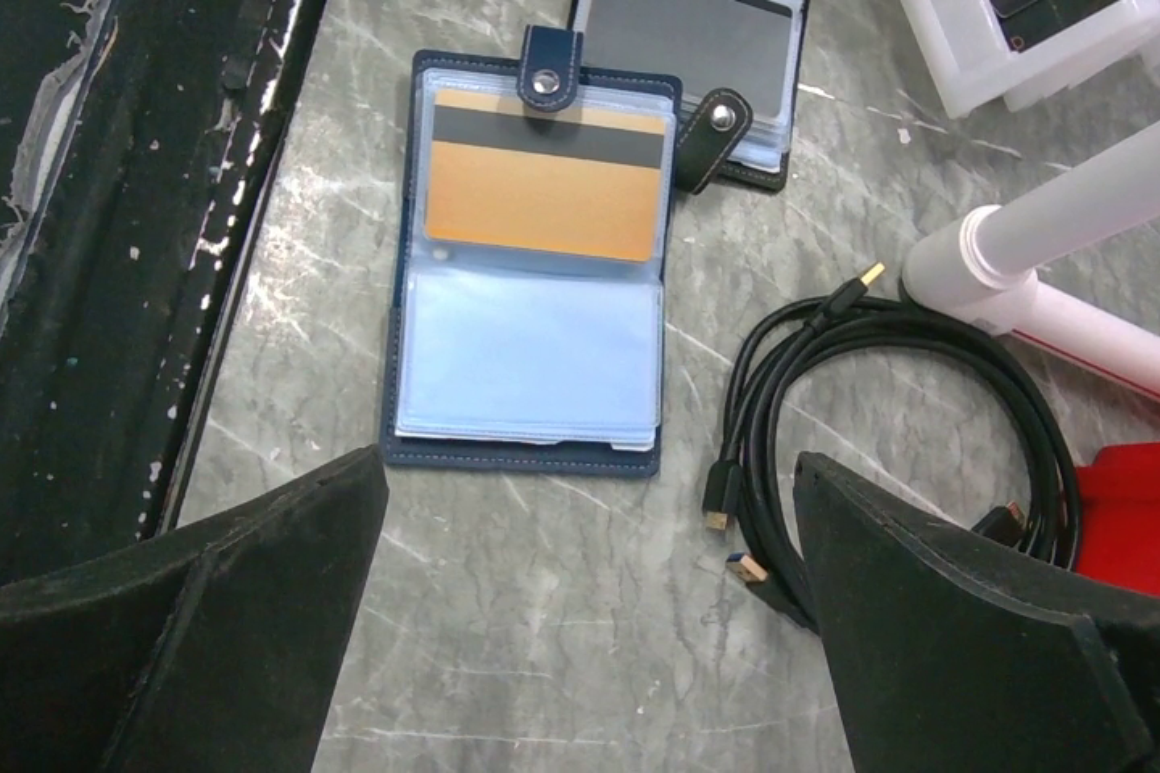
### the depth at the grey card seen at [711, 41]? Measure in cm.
29.0 cm

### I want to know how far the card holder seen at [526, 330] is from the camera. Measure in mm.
260 mm

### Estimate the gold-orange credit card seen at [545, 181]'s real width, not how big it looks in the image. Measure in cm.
5.0 cm

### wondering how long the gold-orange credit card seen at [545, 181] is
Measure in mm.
87 mm

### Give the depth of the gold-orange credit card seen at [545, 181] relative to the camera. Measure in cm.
26.1 cm

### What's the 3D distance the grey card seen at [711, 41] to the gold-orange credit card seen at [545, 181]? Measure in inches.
3.9 in

